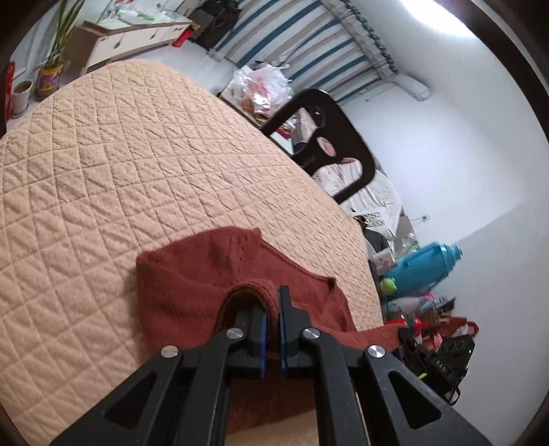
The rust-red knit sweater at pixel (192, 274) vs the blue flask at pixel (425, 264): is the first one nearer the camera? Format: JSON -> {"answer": true}
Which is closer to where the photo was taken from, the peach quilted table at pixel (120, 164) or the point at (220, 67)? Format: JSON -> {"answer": "peach quilted table at pixel (120, 164)"}
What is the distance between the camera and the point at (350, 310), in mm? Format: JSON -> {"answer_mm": 403}
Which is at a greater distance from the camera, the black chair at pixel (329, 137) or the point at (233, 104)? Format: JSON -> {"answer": "point at (233, 104)"}
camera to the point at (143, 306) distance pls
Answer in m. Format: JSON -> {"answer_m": 0.12}
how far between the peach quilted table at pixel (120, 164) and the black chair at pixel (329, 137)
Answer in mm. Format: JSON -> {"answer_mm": 587}
